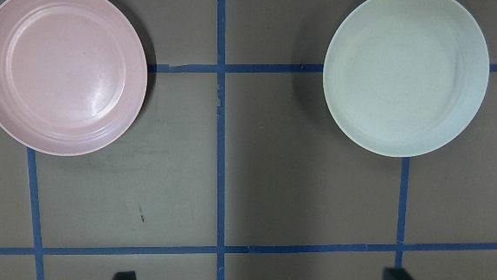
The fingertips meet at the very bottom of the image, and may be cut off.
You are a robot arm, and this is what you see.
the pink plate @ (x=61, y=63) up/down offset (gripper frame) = up: 105 mm
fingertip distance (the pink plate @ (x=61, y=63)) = 420 mm
